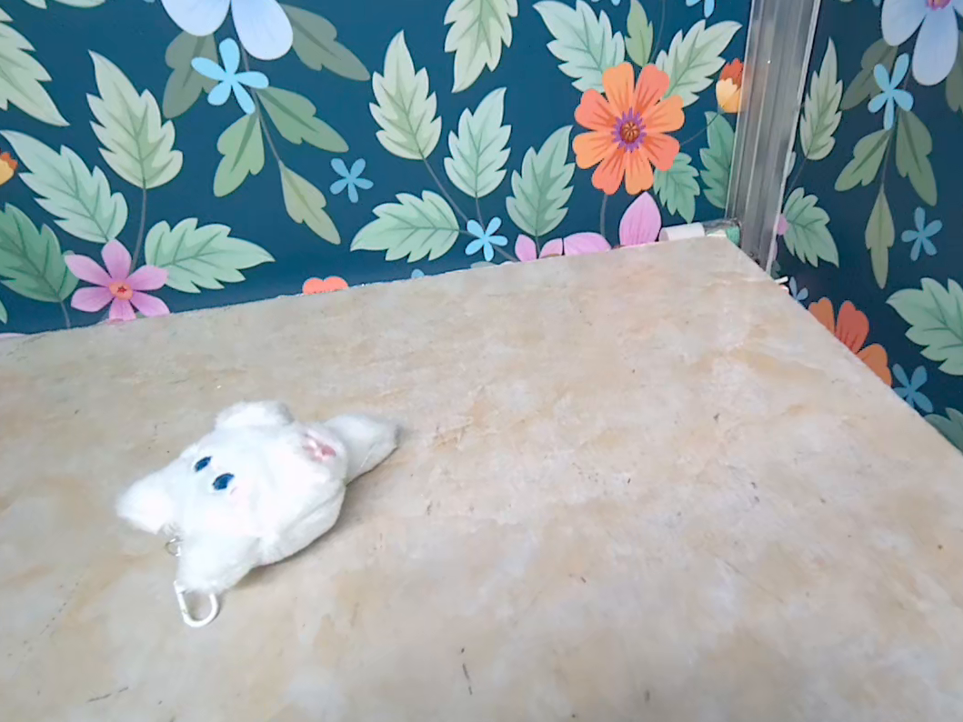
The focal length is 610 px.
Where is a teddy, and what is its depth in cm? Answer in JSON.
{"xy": [245, 496], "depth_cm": 23.5}
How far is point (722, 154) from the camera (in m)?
0.50
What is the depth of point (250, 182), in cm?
42.3
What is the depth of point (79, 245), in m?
0.41
